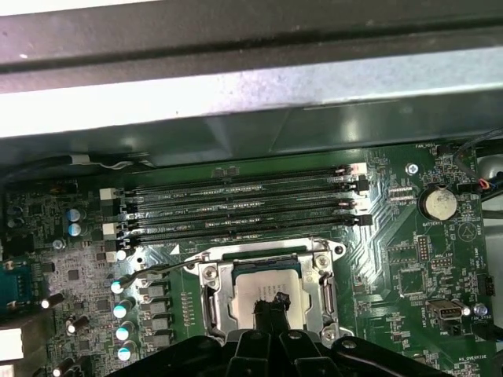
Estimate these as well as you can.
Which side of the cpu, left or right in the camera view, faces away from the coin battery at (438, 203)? Left
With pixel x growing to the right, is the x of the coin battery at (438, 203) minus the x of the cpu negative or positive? Positive
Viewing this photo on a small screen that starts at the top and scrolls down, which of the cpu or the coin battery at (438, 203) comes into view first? The coin battery
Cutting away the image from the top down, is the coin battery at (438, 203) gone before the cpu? Yes
